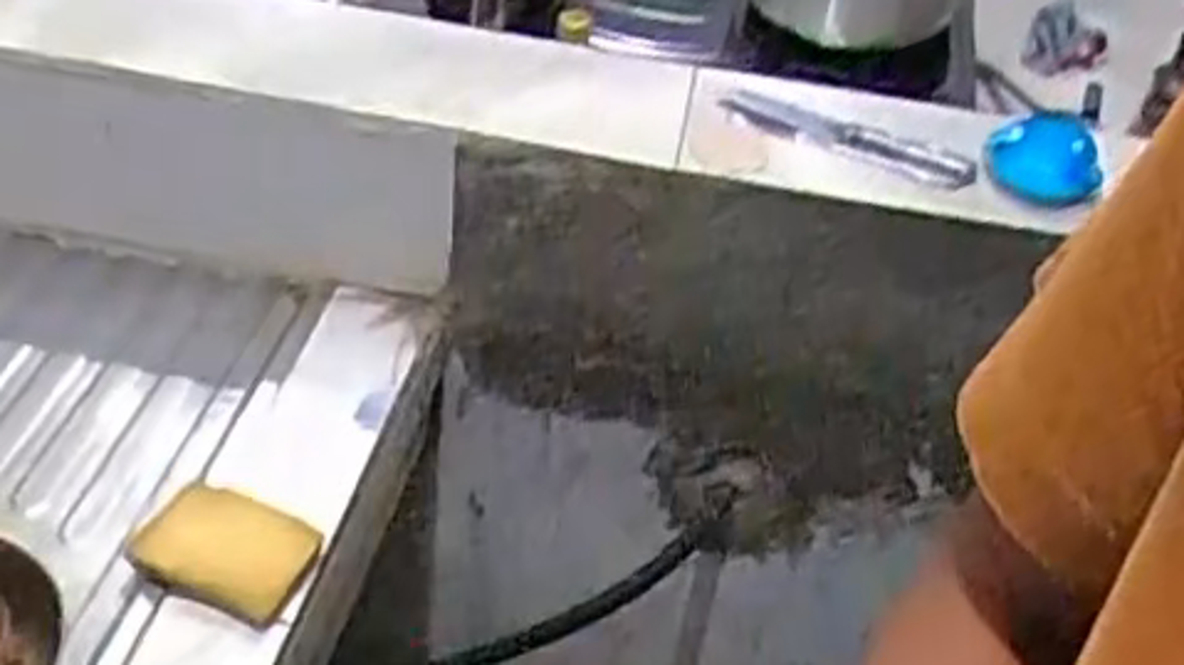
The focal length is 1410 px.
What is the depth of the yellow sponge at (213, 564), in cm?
87.0
